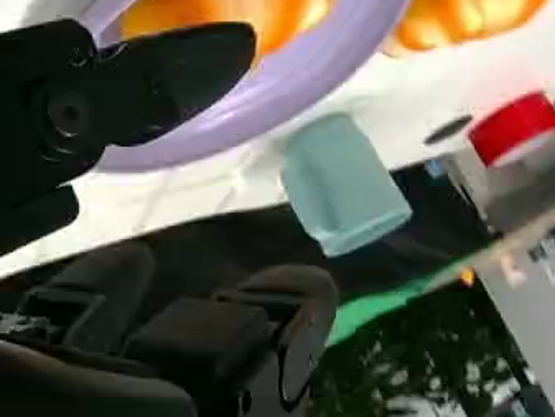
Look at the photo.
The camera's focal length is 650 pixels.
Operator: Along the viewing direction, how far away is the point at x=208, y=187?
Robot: Roughly 55.7cm from the viewpoint.
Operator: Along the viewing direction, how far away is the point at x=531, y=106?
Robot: Roughly 74.8cm from the viewpoint.
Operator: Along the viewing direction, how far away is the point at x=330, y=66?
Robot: Roughly 39.8cm from the viewpoint.
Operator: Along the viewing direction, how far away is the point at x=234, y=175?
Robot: Roughly 55.9cm from the viewpoint.
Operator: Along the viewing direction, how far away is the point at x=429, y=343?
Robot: Roughly 392.8cm from the viewpoint.
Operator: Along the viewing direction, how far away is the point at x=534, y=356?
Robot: Roughly 256.1cm from the viewpoint.
